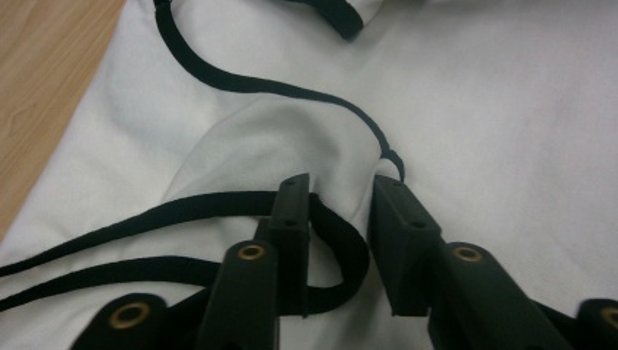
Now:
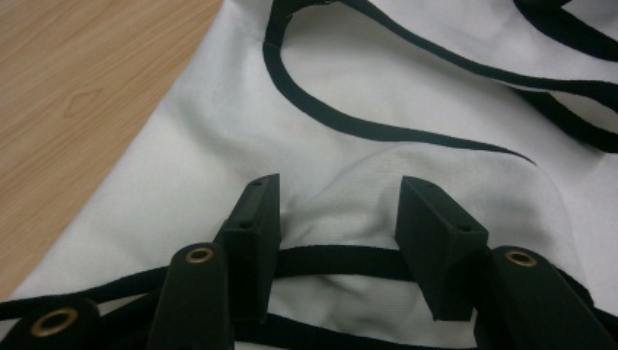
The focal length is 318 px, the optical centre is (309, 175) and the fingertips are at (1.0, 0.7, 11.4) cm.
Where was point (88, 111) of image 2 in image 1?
[29, 125]
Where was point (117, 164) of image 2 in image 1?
[51, 158]
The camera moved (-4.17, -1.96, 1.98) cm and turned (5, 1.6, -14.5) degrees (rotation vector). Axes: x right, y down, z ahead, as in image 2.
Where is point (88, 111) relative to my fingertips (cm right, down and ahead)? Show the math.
In image 1: (29, 125)
Lens distortion: small
Corrected for the turn = (29, 125) rotated by (-5, -1.6, 14.5) degrees = (37, 82)
Parallax in x = 37 - 88 = -51 px
Pixels from centre = 37 - 309 = -272 px
Depth = (focal length × move right - pixels from centre × move ahead) / parallax = (318 × (-4.17) - (-272) × 1.98) / (-51) = (-1326.06 - (-538.56)) / (-51) = -787.5 / (-51) = 15.4 cm
Right of the camera ≈ -10.8 cm
Down from the camera ≈ -3.2 cm
Offset = (right, down, depth) - fingertips = (-10.8, -3.2, 15.4) - (1.0, 0.7, 11.4) = (-11.8, -3.9, 4.0) cm
Is that point where the fingertips would close? no
